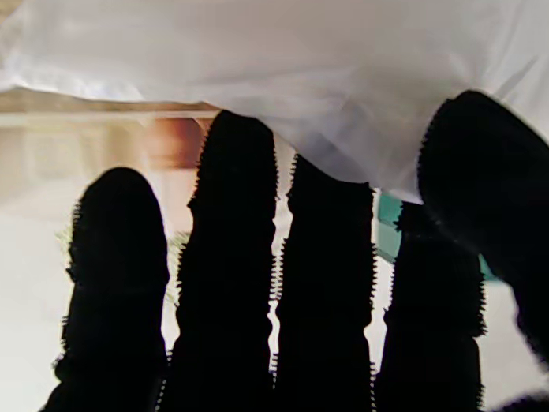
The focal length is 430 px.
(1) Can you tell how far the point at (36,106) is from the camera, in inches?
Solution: 21.0
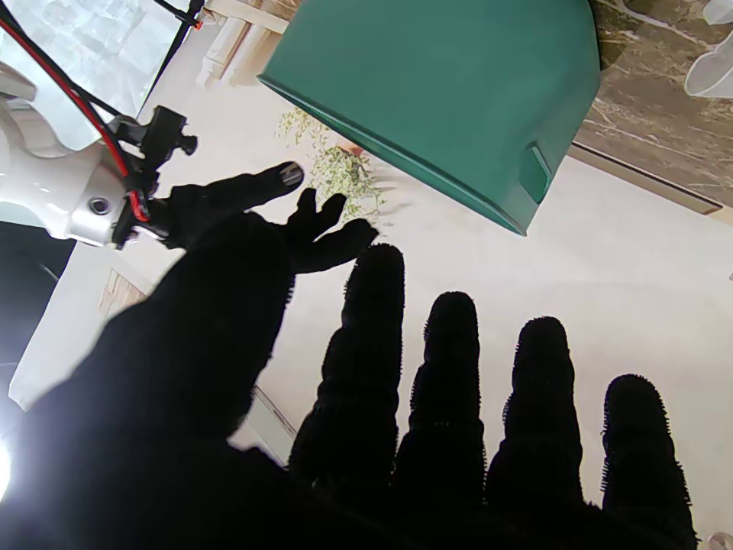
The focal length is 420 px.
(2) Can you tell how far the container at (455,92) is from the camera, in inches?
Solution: 10.1
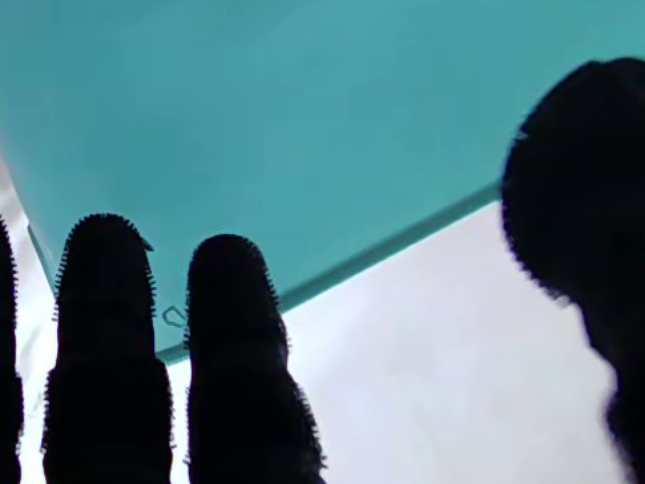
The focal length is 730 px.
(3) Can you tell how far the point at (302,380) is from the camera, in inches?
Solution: 25.4
